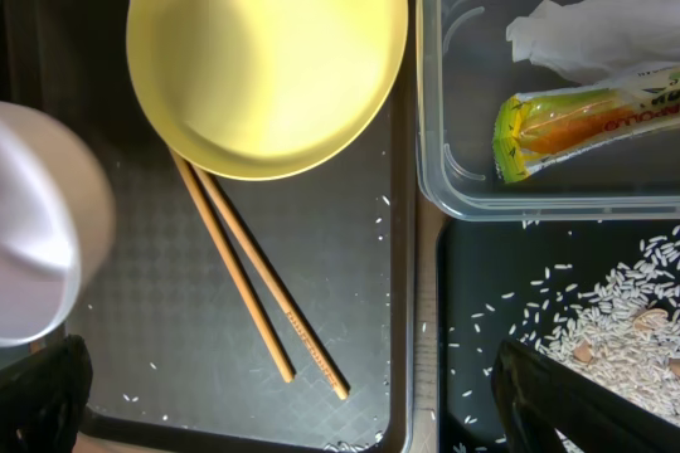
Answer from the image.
Q1. Estimate how far the black tray @ (495, 256) sits to the left or right of the gripper tips.
A1. right by 13.0 centimetres

Q2. Say whether the arm needs to shift left or right to align with the snack wrapper @ (557, 123).
A2. right

Q3. Work out how much the end effector should move sideways and vertically to point at the round yellow plate @ (262, 74).
A3. left by 1.7 centimetres, then up by 4.9 centimetres

Q4. Please report the distance between the lens and the round yellow plate @ (262, 74).
A4. roughly 27.7 centimetres

Q5. How far should the end effector advance along its axis to be level with the snack wrapper @ (557, 123)?
A5. roughly 15.1 centimetres

